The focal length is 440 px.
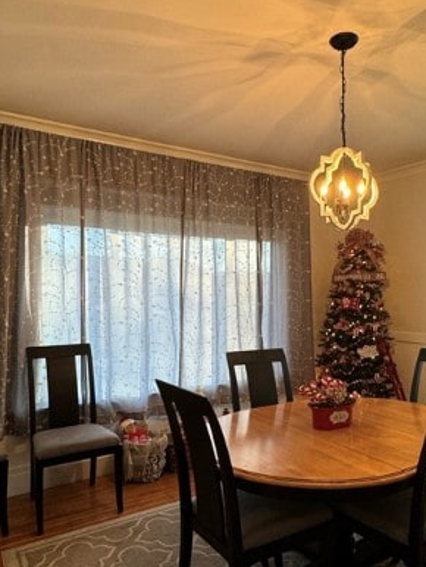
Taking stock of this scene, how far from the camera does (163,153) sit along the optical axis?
149 inches

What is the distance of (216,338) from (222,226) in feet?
3.30

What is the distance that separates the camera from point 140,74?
260 centimetres

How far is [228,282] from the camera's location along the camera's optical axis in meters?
4.01

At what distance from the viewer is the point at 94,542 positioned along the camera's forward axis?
2.52 m

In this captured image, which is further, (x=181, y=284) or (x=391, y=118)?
(x=181, y=284)

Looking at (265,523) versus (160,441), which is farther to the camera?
(160,441)

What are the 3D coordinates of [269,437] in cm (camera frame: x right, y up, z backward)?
(27, -71, -199)

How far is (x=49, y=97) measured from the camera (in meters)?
2.97

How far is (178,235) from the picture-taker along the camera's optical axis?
379 cm

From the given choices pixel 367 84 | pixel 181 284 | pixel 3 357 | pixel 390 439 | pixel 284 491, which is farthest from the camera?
pixel 181 284

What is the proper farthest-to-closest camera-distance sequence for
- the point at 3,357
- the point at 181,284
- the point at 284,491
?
the point at 181,284
the point at 3,357
the point at 284,491

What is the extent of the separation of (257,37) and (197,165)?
178 centimetres

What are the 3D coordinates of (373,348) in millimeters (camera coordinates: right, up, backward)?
(1483, -604, -3905)

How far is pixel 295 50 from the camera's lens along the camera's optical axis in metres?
2.28

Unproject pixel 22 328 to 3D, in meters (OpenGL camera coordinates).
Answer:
(-1.31, -0.32, -3.18)

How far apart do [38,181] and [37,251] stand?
0.51m

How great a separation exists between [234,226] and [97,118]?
57.1 inches

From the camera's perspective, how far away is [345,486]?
1.49 m

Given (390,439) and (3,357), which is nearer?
(390,439)

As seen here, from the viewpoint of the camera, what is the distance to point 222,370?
3.91m

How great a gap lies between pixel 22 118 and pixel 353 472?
3.15 metres

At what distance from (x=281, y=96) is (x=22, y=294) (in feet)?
7.21
